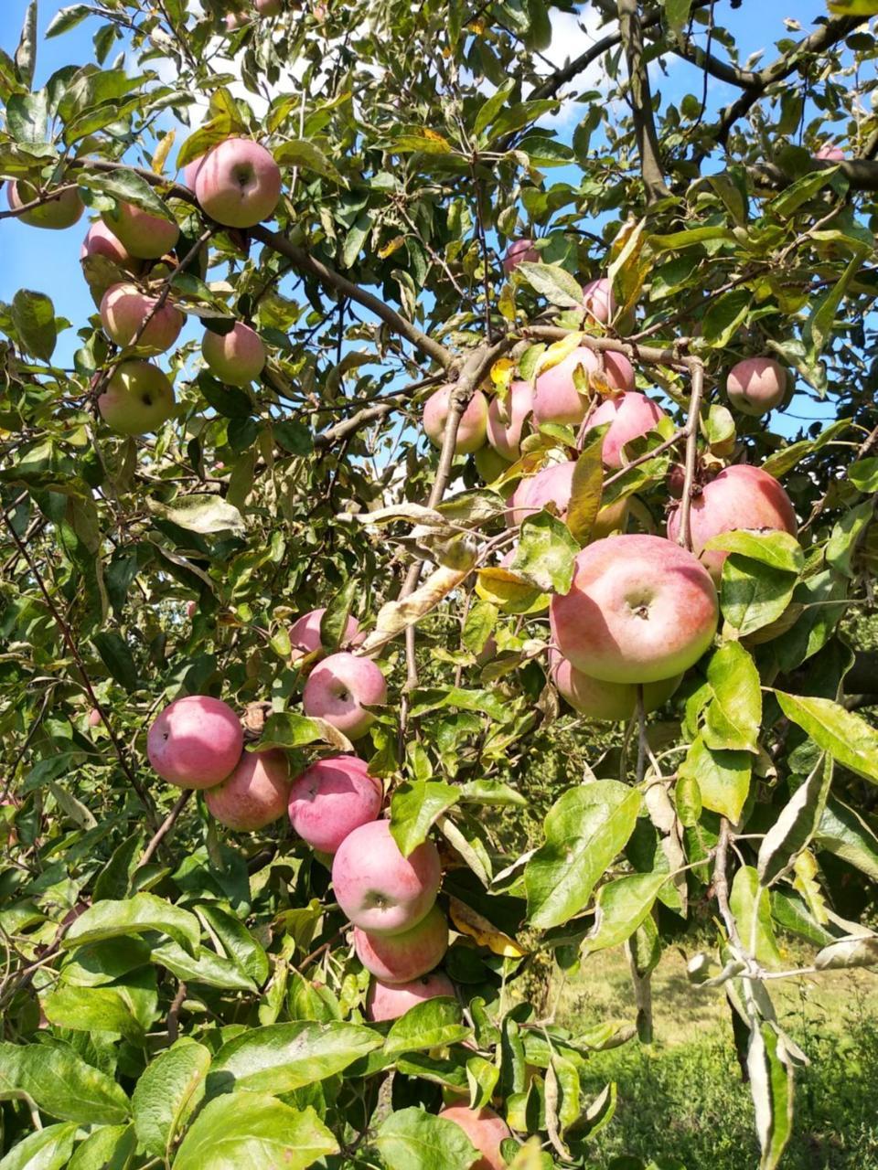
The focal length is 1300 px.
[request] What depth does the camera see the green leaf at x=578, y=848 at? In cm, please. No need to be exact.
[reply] about 57 centimeters
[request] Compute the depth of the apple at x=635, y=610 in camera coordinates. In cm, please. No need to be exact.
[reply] about 60 centimeters
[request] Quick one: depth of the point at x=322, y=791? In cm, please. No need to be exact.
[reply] about 75 centimeters
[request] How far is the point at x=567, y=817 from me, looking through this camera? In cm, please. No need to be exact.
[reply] about 58 centimeters
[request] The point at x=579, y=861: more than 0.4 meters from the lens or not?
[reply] yes
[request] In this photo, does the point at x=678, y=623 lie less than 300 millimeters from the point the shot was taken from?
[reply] no
